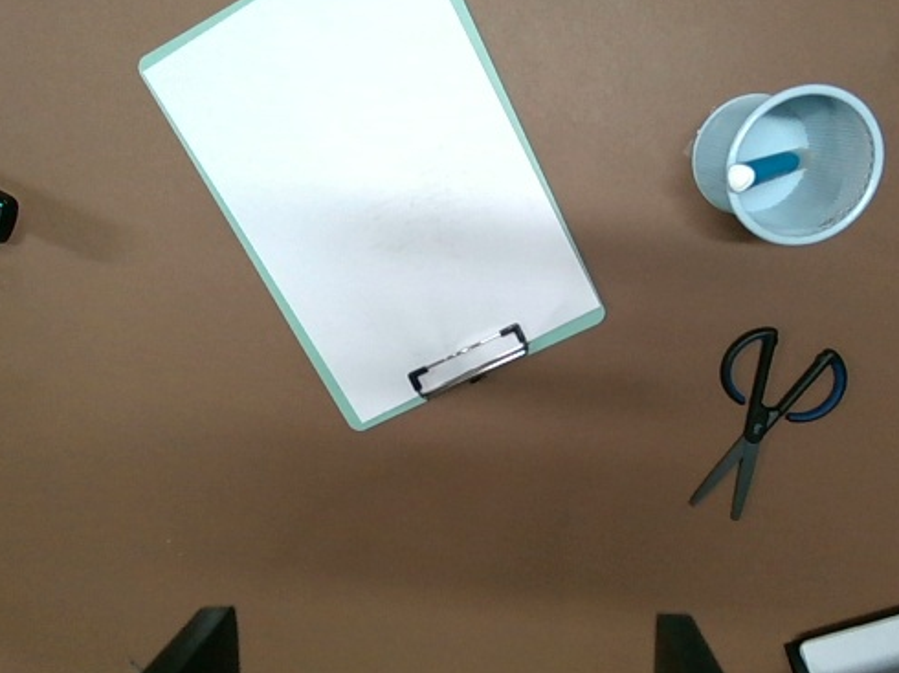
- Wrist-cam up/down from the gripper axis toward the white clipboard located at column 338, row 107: Up
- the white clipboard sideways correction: 3.9 inches to the left
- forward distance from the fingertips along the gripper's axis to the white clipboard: 14.1 inches
